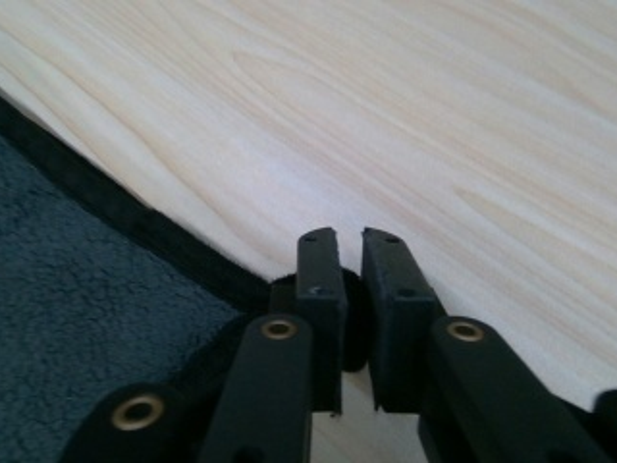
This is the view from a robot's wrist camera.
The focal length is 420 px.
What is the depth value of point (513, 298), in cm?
It's roughly 12.2 cm from the lens.
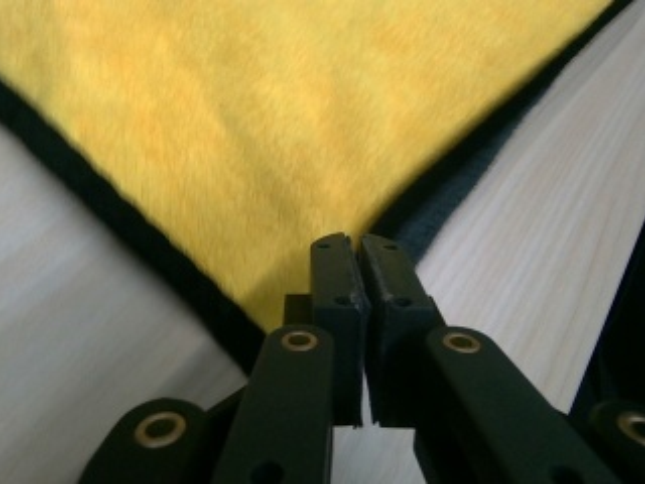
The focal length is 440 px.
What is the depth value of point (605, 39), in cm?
It's roughly 22.0 cm from the lens.
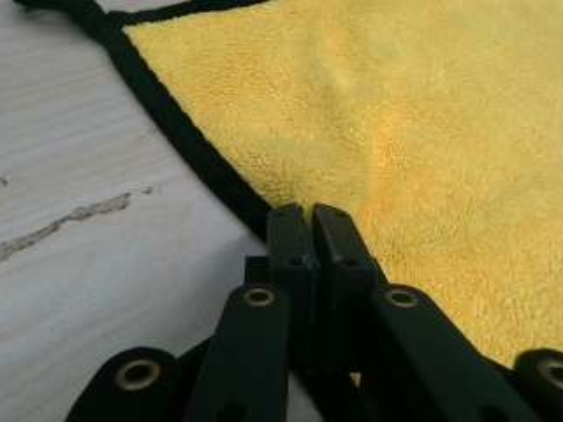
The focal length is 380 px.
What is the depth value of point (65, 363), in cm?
It's roughly 9.2 cm from the lens.
